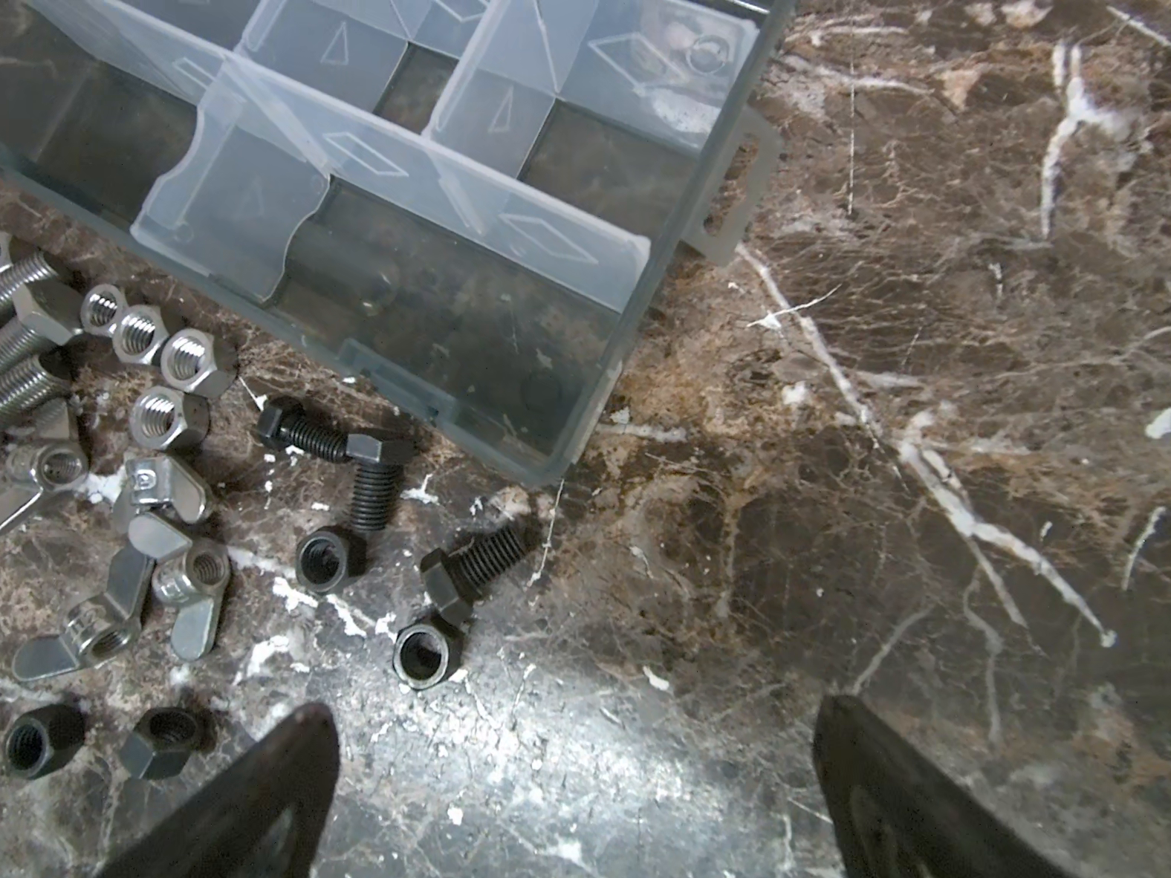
### Once the picture is given a quarter turn to the right, is the black screw at pixel (379, 450) positioned higher or lower than the black nut at pixel (47, 732)?
(A) higher
(B) lower
B

### A horizontal scan of the image sees the black nut at pixel (47, 732) before the black screw at pixel (379, 450). At which edge, right or left, does the scan finish?
(A) right
(B) left
A

